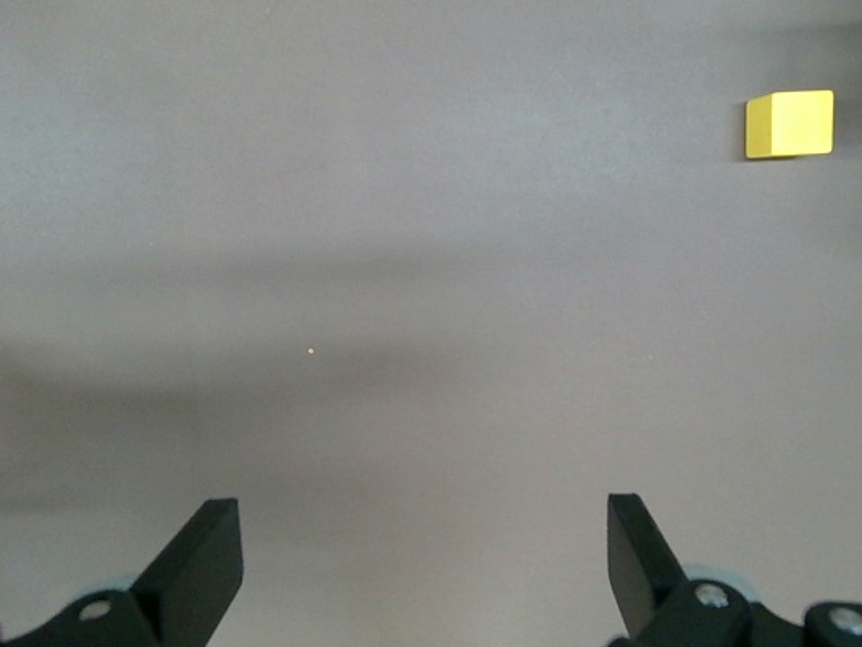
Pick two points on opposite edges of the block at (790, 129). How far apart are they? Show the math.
Real span ≈ 5.0 cm
Edge pixels: (788, 93), (792, 156)
Span in the image = √((792 - 788)² + (156 - 93)²) = 63 px
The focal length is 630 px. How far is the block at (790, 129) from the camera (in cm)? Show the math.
Distance from the camera = focal length × real span / span in the image = 630 × 5.0 / 63 = 50.0 cm
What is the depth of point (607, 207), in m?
0.555
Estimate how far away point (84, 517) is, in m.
0.599
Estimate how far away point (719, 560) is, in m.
0.602
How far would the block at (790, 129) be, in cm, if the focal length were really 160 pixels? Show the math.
Distance from the camera = focal length × real span / span in the image = 160 × 5.0 / 63 = 12.7 cm
